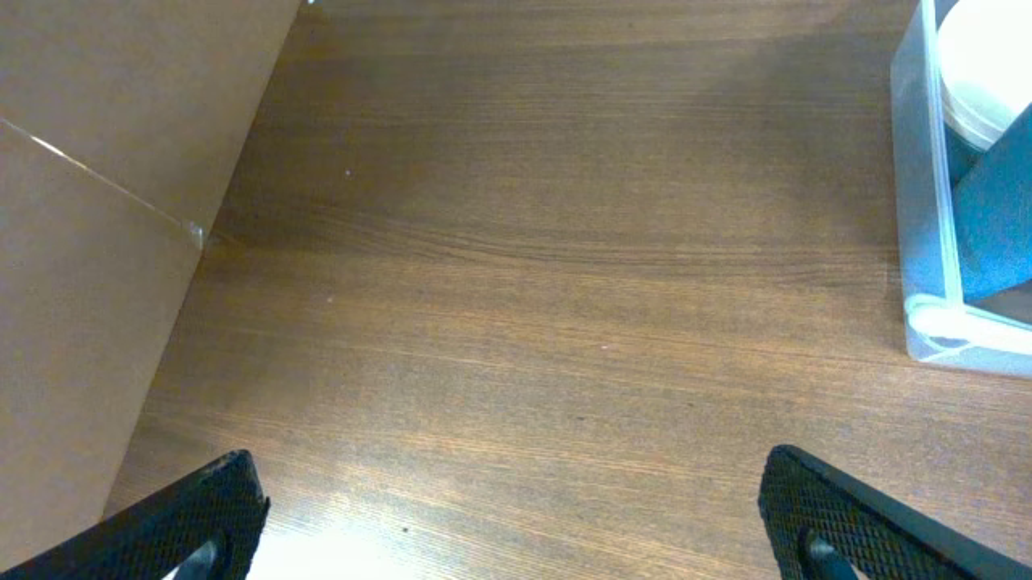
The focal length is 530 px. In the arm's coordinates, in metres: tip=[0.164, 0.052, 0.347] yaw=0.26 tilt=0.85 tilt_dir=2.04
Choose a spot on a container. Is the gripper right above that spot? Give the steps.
Container: pixel (961, 335)
Where the gripper would land: (618, 492)
Gap right in the image ≈ 0.220 m
Gap up in the image ≈ 0.091 m
Image right, in the arm's axes = (cos(yaw), sin(yaw)) = (cos(0.26), sin(0.26)) = (0.966, 0.257)
Image up, in the arm's axes = (-sin(yaw), cos(yaw)) = (-0.257, 0.966)
Move = gap right * image right + gap up * image up = 0.220 * (0.966, 0.257) + 0.091 * (-0.257, 0.966) = (0.189, 0.144) m
New position = tip + move = (0.164, 0.052) + (0.189, 0.144) = (0.353, 0.196) m
Distance to move = sqrt(0.189^2 + 0.144^2) = 0.238 m
Lined up (within 0.02 m)? 0.238 >= 0.02, so no
